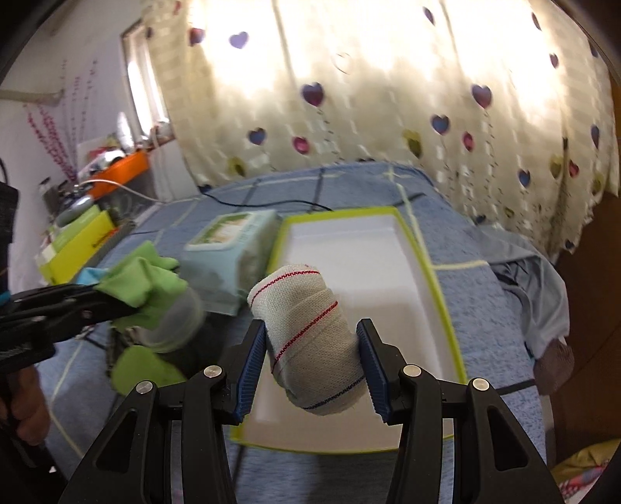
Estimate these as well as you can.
> Estimate how far from the lens pixel x=337, y=361 is. Measure in centimetres. Leave out the unit.
10.0
> Say the depth of pixel x=396, y=297. Measure in centimetres. Leave out the unit.
22.8
> How far off is pixel x=254, y=218 from whoever took this picture? Measure in centimetres. Leave out the unit.
28.7
> What's the spatial distance between pixel x=254, y=218 and pixel x=241, y=77? Measure in centimetres. Leave out the unit.
43.4
> What distance separates pixel x=241, y=77 from the camera? Measure in centimetres. Leave out the unit.
43.2
